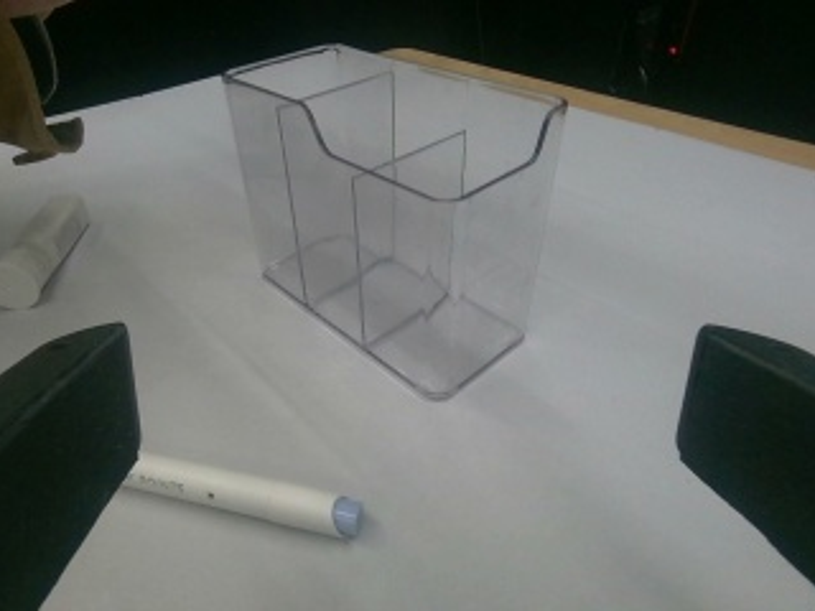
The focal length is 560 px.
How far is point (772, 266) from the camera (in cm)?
27.3
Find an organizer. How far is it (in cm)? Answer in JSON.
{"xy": [393, 217], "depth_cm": 18.0}
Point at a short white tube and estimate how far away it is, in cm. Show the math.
Location: (36, 250)
Endpoints: (21, 236), (58, 271)
Apparent span = √((58 − 21)² + (271 − 236)²) = 51 px
Physical span ≈ 2.5 cm
Distance = focal length × physical span / apparent span = 560 × 2.5 / 51 = 27.5 cm
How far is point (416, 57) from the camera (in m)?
0.675
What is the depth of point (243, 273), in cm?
29.4
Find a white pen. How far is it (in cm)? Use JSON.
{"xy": [240, 490], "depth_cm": 17.6}
